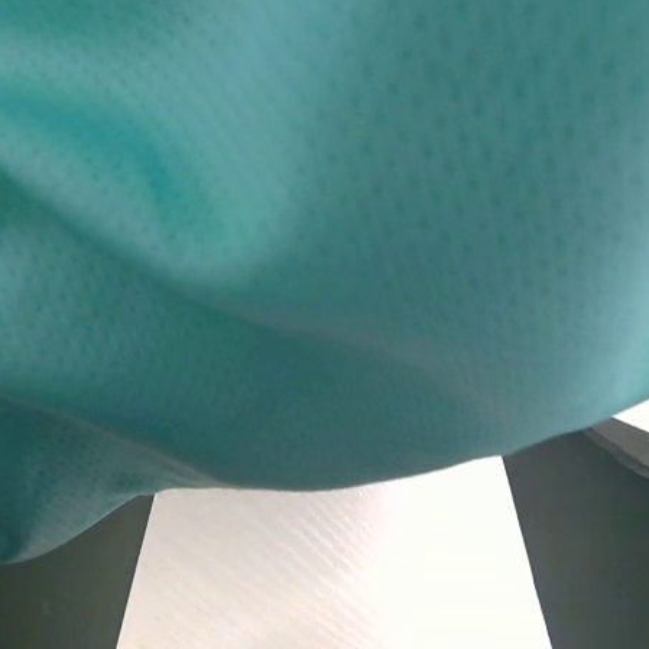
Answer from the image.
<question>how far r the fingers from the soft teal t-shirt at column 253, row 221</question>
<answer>98 mm</answer>
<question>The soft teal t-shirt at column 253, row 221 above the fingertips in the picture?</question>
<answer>yes</answer>
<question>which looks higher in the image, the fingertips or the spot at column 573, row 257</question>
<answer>the spot at column 573, row 257</answer>
